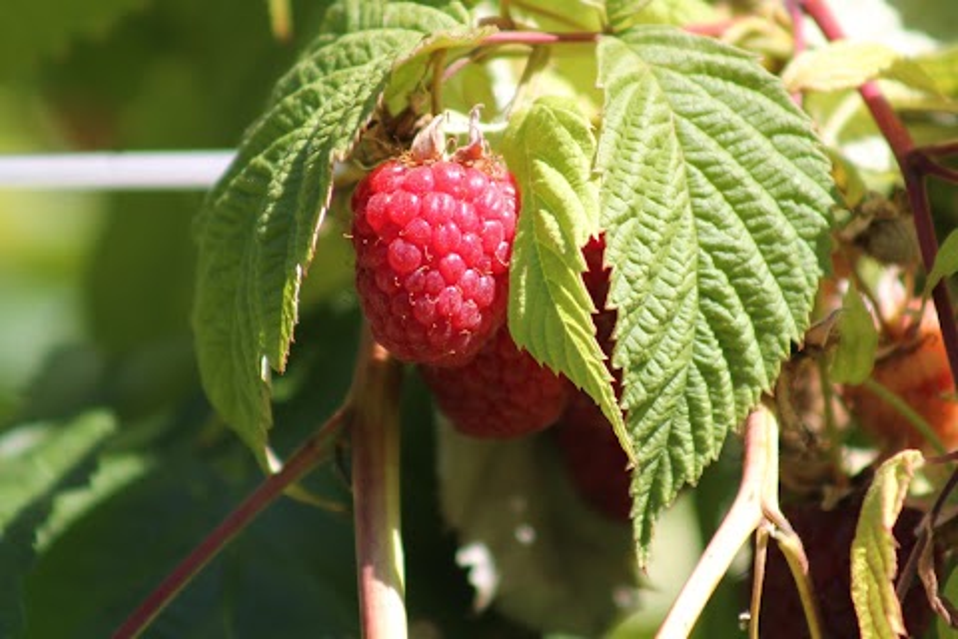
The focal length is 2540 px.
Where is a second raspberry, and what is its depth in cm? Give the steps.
Location: (434, 256)
Edges: (432, 364), (440, 160)
Size in pixels = √((440 − 432)² + (364 − 160)²) = 204 px
Actual size ≈ 2.2 cm
Distance = focal length × actual size / size in pixels = 2540 × 2.2 / 204 = 27.4 cm
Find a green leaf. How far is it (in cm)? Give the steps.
Location: (701, 244)
Edges: (645, 560), (709, 40)
Size in pixels = √((709 − 645)² + (560 − 40)²) = 524 px
Actual size ≈ 5.6 cm
Distance = focal length × actual size / size in pixels = 2540 × 5.6 / 524 = 27.1 cm
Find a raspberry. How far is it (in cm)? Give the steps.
Location: (589, 420)
Edges: (593, 238), (599, 512)
Size in pixels = √((599 − 593)² + (512 − 238)²) = 274 px
Actual size ≈ 3.5 cm
Distance = focal length × actual size / size in pixels = 2540 × 3.5 / 274 = 32.4 cm
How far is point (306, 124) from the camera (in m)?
0.281
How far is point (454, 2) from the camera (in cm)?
28.8
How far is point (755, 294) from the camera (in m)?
0.269
